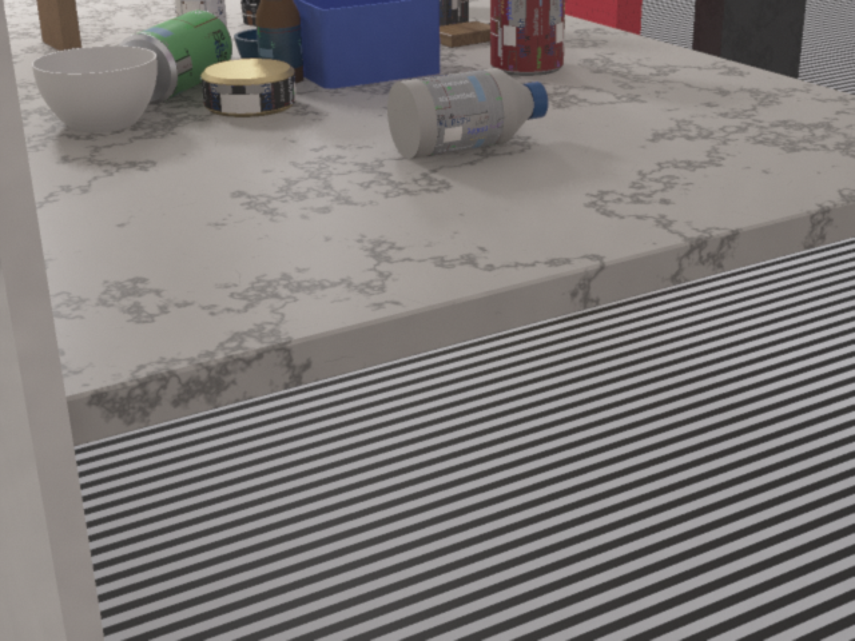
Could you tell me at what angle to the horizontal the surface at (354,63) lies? 90°
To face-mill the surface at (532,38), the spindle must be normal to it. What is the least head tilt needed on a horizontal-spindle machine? 0°
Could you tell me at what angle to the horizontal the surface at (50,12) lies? 90°
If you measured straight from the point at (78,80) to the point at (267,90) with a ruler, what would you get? 16.5 cm
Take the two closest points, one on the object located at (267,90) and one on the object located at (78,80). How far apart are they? 4.2 cm
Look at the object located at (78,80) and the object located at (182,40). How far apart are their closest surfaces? 0.9 cm
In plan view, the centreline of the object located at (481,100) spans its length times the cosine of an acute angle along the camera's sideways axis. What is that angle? 26°
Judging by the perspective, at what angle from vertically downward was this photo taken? 65°
